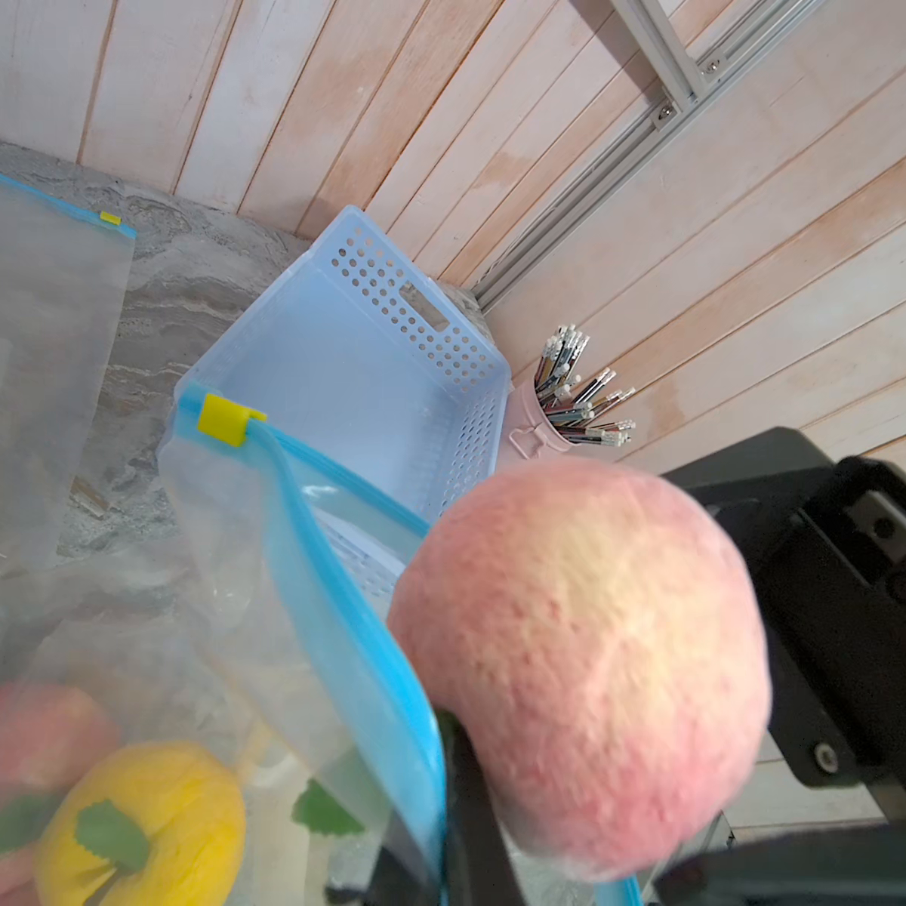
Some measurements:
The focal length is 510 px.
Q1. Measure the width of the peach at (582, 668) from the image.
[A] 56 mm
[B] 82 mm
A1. [A]

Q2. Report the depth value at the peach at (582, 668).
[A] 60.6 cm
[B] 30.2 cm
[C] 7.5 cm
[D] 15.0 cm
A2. [C]

